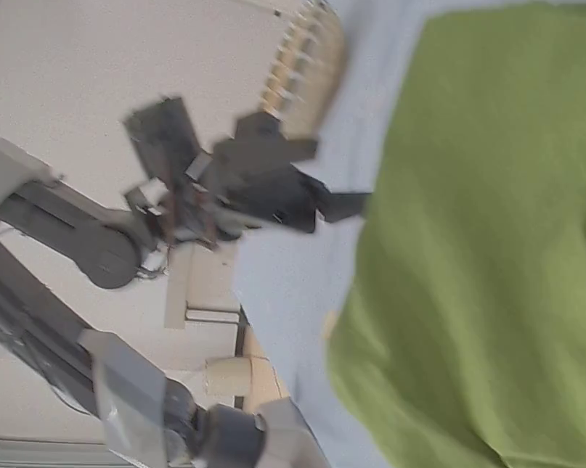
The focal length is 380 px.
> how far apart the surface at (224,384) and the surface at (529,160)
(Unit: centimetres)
350.2
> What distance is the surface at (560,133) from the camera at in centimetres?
13.5
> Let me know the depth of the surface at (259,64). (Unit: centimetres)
276.8
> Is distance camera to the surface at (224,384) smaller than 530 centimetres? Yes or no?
Yes
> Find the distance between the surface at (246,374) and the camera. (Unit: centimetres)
336.7
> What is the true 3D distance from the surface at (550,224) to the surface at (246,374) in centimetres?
350.7
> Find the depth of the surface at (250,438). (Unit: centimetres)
41.1
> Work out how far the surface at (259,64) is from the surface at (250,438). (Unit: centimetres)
275.4
